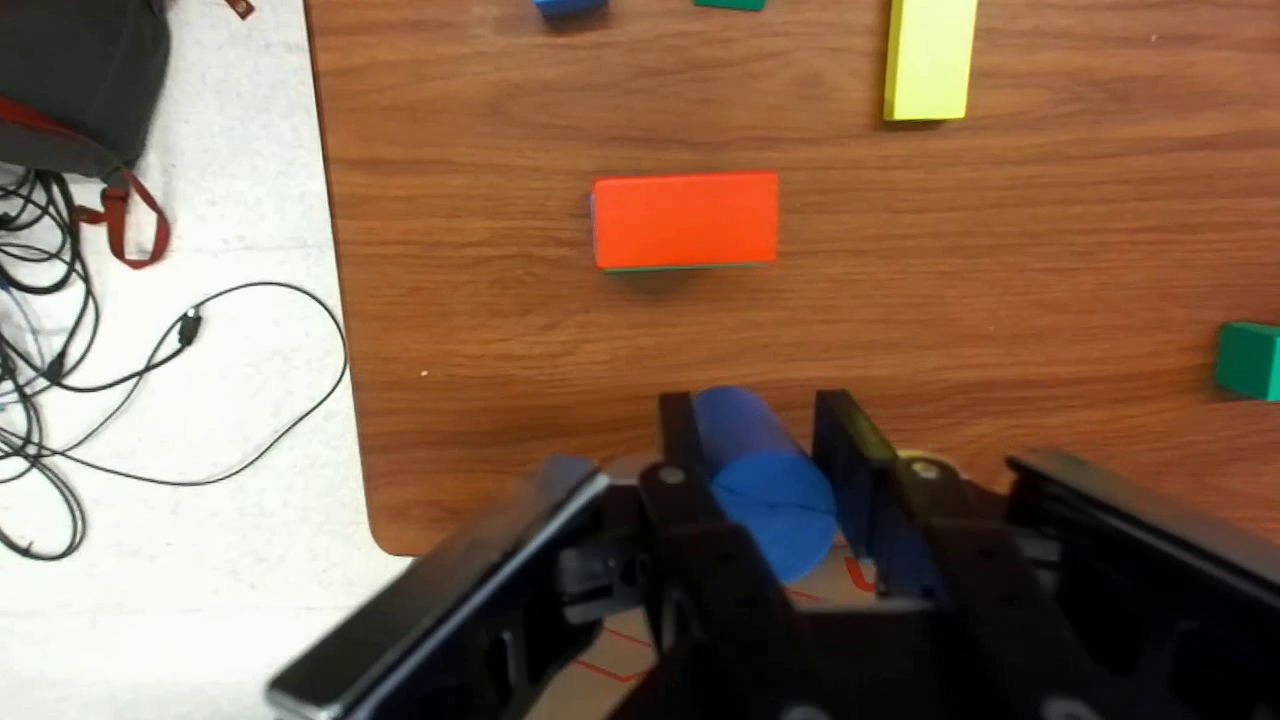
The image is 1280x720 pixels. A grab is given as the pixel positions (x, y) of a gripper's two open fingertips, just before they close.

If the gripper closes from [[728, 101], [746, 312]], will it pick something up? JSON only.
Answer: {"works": true}

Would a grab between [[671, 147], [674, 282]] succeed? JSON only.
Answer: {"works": true}

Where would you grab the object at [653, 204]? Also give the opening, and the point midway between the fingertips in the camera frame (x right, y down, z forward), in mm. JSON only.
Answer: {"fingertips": [[679, 141], [685, 286]], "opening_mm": 51, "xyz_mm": [15, -52, 262]}

